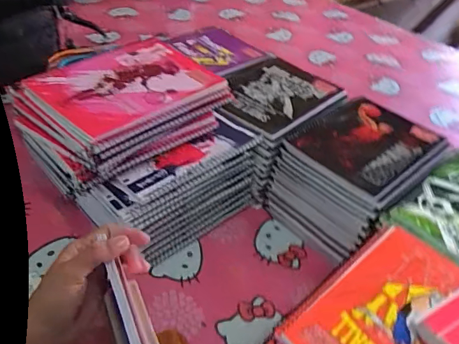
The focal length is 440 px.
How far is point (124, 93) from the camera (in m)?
0.532
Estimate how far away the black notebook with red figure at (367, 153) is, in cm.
60.8
